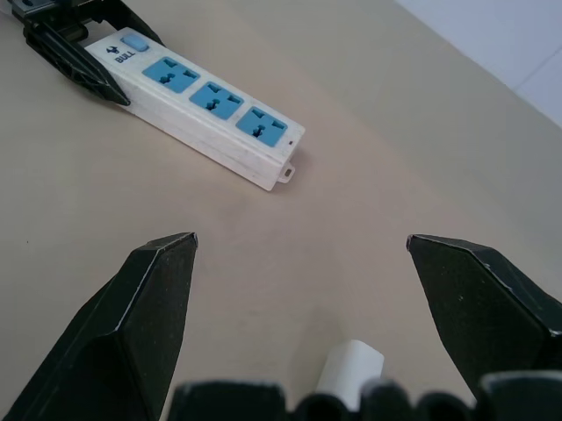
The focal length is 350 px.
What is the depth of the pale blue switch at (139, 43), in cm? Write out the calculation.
Actual span ≈ 2.0 cm
Endpoints: (125, 36), (147, 48)
Span in pixels = √((147 − 125)² + (48 − 36)²) = 25 px
Distance from the camera = focal length × actual span / span in pixels = 350 × 2.0 / 25 = 28.0 cm
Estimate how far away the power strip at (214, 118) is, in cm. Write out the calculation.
Actual span ≈ 16.3 cm
Endpoints: (89, 46), (289, 161)
Span in pixels = √((289 − 89)² + (161 − 46)²) = 231 px
Distance from the camera = focal length × actual span / span in pixels = 350 × 16.3 / 231 = 24.7 cm
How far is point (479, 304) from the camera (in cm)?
7.0
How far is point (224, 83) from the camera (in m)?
0.27
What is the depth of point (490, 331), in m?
0.07
